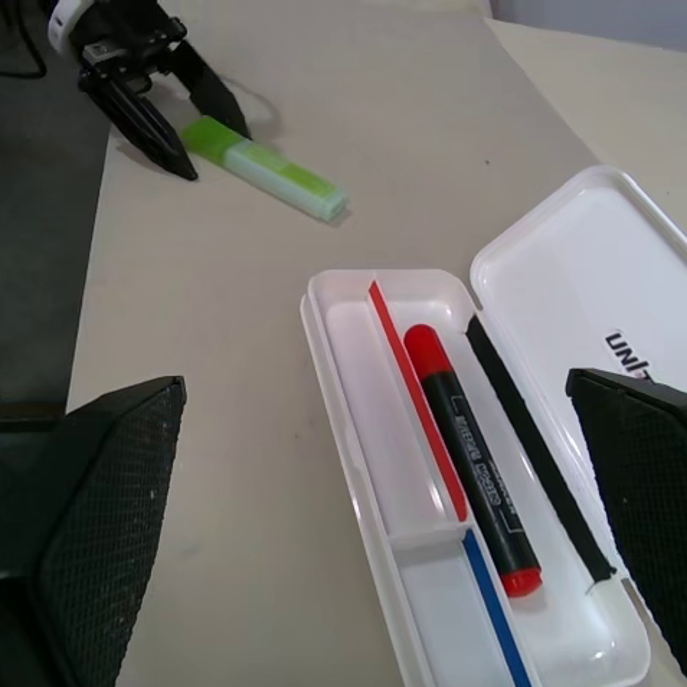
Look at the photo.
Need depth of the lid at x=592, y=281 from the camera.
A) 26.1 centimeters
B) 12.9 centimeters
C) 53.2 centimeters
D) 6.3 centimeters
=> A
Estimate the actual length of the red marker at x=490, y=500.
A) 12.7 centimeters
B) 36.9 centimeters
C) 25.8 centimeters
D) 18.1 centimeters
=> A
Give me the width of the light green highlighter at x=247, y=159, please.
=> 2.3 centimeters
